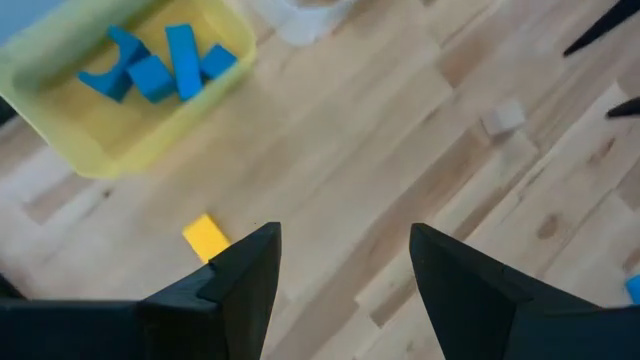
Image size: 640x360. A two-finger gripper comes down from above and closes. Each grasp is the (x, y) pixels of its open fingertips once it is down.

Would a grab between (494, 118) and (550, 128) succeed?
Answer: No

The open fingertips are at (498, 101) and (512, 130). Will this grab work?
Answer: Yes

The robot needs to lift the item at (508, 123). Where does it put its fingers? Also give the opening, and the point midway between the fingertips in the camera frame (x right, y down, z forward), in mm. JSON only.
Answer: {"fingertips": [[496, 97], [512, 135]], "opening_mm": 47, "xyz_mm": [210, -77, 370]}

